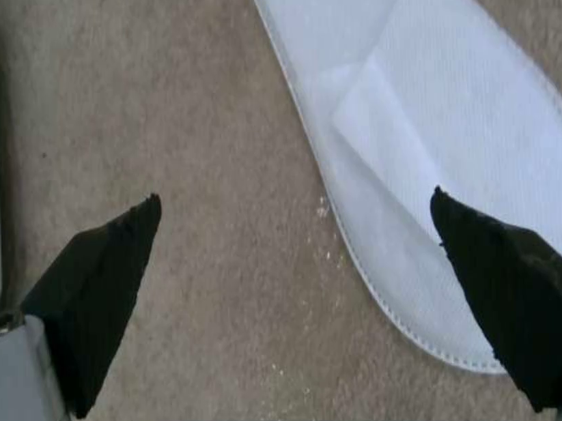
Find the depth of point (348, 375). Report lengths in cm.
18.9
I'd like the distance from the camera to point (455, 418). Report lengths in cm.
16.8
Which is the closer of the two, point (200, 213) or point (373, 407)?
point (373, 407)
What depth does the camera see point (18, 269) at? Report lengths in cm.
30.7
